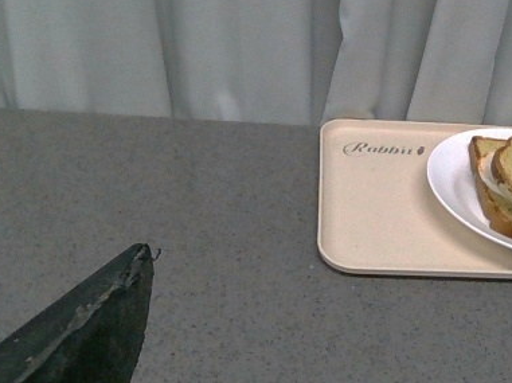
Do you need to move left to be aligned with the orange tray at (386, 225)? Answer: nope
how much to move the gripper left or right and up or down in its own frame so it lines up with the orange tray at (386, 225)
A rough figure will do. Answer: Shift 5 centimetres to the right and 25 centimetres down.
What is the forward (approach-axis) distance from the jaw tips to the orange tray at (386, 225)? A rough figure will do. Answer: I'd say 36 centimetres.
